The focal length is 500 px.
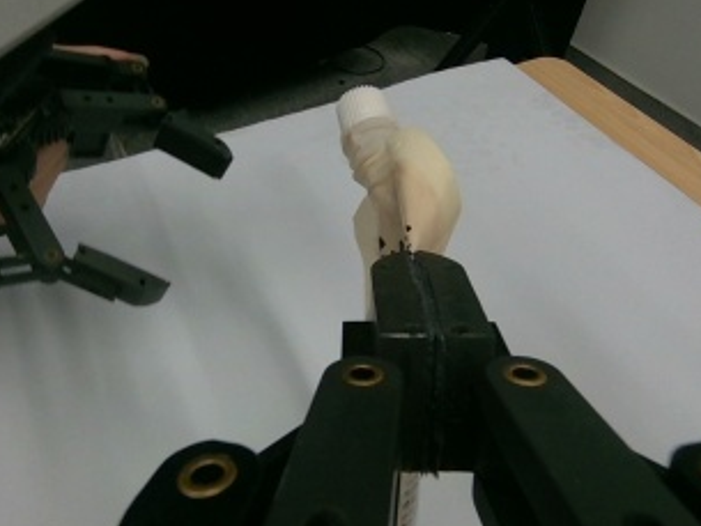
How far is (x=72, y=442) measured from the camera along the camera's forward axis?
0.261 metres

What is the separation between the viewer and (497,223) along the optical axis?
357 millimetres

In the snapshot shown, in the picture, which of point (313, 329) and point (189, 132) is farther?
point (313, 329)

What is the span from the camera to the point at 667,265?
331mm

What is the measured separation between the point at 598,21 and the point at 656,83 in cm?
26.1

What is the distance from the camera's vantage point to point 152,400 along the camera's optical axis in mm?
275

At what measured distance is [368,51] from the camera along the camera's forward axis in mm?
1721

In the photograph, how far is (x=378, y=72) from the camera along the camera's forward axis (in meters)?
1.635

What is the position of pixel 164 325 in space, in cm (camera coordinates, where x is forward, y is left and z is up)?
(30.6, 11.3, -3.8)

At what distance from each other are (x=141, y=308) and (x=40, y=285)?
7.2 cm

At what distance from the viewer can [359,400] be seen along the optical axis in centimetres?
6.6

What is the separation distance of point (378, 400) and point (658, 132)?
50.5 cm

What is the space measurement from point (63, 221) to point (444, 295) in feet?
1.152

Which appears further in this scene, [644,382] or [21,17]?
[644,382]

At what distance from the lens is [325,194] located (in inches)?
14.93

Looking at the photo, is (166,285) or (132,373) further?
(132,373)

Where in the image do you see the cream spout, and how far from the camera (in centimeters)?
(364, 106), 13.9 centimeters

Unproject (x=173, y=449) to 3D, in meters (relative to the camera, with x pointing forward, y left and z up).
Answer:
(0.258, 0.091, -0.096)
